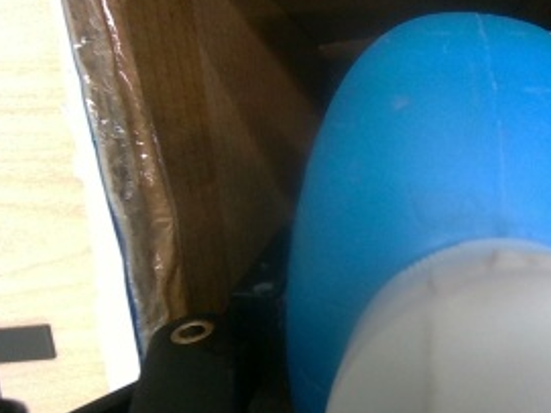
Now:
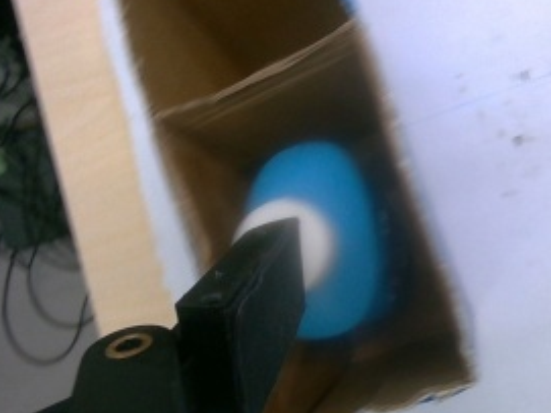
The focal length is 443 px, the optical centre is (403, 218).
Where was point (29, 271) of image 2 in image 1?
out of view
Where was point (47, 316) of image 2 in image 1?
out of view
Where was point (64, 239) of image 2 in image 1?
out of view
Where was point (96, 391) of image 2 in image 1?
on the gripper
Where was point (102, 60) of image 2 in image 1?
out of view
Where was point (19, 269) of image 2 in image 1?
out of view
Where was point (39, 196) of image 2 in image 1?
out of view
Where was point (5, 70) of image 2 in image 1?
out of view
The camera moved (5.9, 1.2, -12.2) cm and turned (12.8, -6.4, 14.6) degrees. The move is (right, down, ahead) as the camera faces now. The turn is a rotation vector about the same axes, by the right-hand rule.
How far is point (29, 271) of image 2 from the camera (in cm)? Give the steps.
Same point in image 1: out of view, so can't triangulate
Depth by eye ≈ 115.4 cm
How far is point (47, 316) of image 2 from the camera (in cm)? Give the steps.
Same point in image 1: out of view, so can't triangulate
Depth by eye ≈ 114.6 cm
